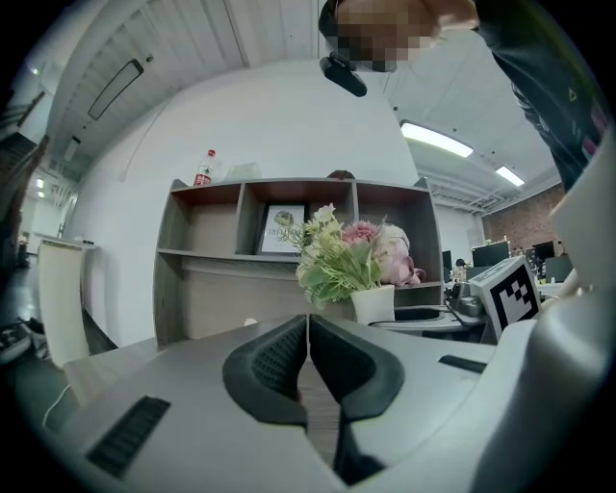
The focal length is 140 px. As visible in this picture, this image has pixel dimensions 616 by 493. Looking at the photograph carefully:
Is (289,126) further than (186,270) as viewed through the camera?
Yes

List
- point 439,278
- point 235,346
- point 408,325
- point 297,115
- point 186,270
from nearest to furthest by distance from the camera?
point 235,346 < point 408,325 < point 439,278 < point 186,270 < point 297,115

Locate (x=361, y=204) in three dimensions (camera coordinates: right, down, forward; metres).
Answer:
(0.186, -0.142, 0.485)

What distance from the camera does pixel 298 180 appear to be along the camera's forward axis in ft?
1.22

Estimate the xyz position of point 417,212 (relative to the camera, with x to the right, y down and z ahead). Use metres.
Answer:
(0.378, -0.114, 0.431)

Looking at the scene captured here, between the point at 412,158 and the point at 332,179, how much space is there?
20.72 inches

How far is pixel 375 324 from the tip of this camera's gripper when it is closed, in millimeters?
77

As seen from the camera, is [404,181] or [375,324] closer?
[375,324]

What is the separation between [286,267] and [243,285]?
0.16 metres

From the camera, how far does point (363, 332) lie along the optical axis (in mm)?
74

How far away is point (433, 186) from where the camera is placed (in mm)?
2672

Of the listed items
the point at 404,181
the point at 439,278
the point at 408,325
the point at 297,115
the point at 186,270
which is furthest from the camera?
the point at 297,115

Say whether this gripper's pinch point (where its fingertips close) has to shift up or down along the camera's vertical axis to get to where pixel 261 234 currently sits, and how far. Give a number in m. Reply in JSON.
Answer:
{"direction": "up", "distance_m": 0.087}

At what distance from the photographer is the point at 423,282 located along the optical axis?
0.32 m

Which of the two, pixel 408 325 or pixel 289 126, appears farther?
pixel 289 126

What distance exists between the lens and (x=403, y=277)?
32.6 cm

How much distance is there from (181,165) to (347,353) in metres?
0.99

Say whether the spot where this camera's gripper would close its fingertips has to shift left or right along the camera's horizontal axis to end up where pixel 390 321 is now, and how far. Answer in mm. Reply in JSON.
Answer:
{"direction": "right", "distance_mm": 85}

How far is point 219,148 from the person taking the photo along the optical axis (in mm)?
574

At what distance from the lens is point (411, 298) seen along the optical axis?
43.2 centimetres

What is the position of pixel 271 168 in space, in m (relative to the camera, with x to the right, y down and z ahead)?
(-0.147, -0.311, 0.538)

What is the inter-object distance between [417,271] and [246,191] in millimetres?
530

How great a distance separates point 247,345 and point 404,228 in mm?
581

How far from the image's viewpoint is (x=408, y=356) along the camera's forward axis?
4.7cm

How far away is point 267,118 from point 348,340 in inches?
36.30

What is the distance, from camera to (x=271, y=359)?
6.9 cm

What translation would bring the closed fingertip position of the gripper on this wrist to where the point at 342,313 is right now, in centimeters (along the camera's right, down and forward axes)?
(9.3, 15.2, 29.7)
